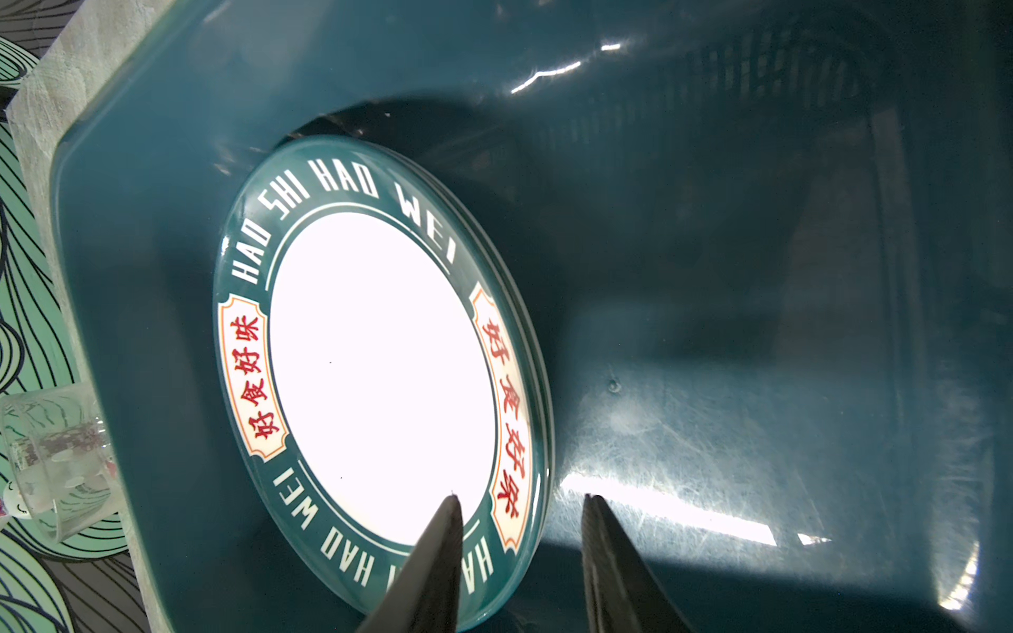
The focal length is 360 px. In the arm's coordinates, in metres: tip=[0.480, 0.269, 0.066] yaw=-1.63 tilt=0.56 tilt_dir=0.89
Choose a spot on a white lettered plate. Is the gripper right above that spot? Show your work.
White lettered plate: at (378, 377)
Spot straight below the gripper: (545, 474)
Gap right in the image ≈ -0.088 m
Gap up in the image ≈ 0.012 m
Image right, in the arm's axes = (cos(yaw), sin(yaw)) = (cos(-1.63), sin(-1.63)) = (-0.059, -0.998)
Image up, in the arm's axes = (-sin(yaw), cos(yaw)) = (0.998, -0.059)
Move = gap right × image right + gap up × image up = -0.088 × (-0.059, -0.998) + 0.012 × (0.998, -0.059) = (0.017, 0.087) m
New position = tip + move = (0.480, 0.269) + (0.017, 0.087) = (0.497, 0.356) m
Distance to move = √(0.017² + 0.087²) = 0.089 m
Lined up (within 0.02 m)? 0.089 ≥ 0.02, so no
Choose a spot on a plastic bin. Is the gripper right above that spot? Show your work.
Plastic bin: at (768, 275)
Spot straight below the gripper: (545, 474)
Gap right in the image ≈ 0.057 m
Gap up in the image ≈ 0.058 m
Image right, in the arm's axes = (cos(yaw), sin(yaw)) = (cos(-1.63), sin(-1.63)) = (-0.059, -0.998)
Image up, in the arm's axes = (-sin(yaw), cos(yaw)) = (0.998, -0.059)
Move = gap right × image right + gap up × image up = 0.057 × (-0.059, -0.998) + 0.058 × (0.998, -0.059) = (0.055, -0.060) m
New position = tip + move = (0.480, 0.269) + (0.055, -0.060) = (0.535, 0.209) m
Distance to move = √(0.055² + (-0.060)²) = 0.081 m
Lined up (within 0.02 m)? 0.081 ≥ 0.02, so no
